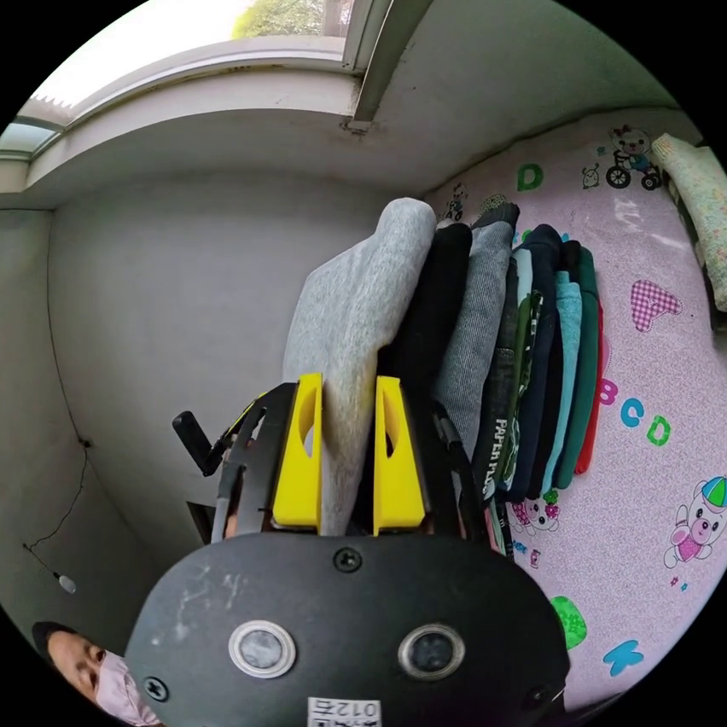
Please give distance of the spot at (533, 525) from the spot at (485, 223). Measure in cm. 63.0 centimeters
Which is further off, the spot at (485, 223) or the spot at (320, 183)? the spot at (320, 183)
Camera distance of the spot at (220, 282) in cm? 109.2 centimeters
